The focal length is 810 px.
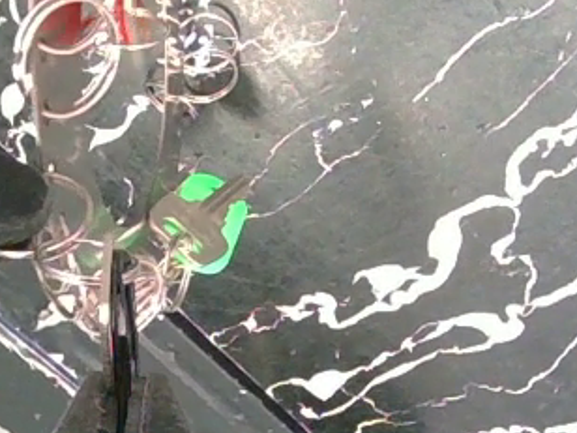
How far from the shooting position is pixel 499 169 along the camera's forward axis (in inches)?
11.89

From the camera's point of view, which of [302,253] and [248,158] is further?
[302,253]

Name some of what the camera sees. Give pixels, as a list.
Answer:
- green key [207, 223]

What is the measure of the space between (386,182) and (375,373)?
94 mm

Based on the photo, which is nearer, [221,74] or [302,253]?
[221,74]

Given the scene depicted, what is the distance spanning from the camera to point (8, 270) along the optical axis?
34.2cm

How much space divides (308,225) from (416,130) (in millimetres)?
55

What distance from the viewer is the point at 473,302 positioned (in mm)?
333

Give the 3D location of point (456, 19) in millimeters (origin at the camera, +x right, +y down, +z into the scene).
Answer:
(52, -62, 275)

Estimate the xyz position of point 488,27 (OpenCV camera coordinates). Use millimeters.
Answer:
(62, -59, 276)

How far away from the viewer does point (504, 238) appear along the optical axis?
317mm

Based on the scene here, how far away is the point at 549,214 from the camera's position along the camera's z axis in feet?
1.02

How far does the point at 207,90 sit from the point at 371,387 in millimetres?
152

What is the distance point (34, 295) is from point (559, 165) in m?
0.22

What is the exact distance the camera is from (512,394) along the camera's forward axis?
0.36 meters

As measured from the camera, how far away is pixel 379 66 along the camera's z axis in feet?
0.93

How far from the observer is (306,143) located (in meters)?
0.30
